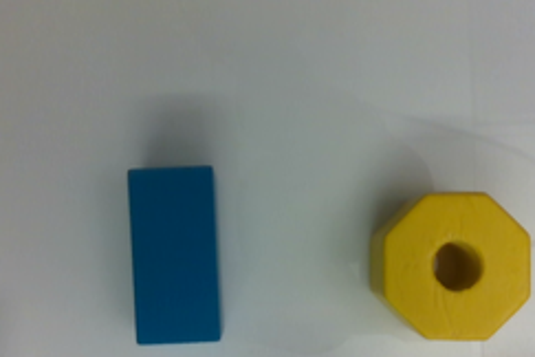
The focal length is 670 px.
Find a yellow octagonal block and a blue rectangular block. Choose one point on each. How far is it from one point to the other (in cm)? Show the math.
Yellow octagonal block: at (450, 258), depth: about 24.8 cm
Blue rectangular block: at (172, 201), depth: about 22.7 cm
Gap across the image: about 10.1 cm
Depth gap = 24.8 - 22.7 = 2.1 cm
Distance = sqrt(gap across the image^2 + depth gap^2) = sqrt(10.1^2 + 2.1^2) = 10.3 cm
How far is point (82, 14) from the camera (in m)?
0.255
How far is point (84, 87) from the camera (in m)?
0.255
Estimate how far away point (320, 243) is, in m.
0.254
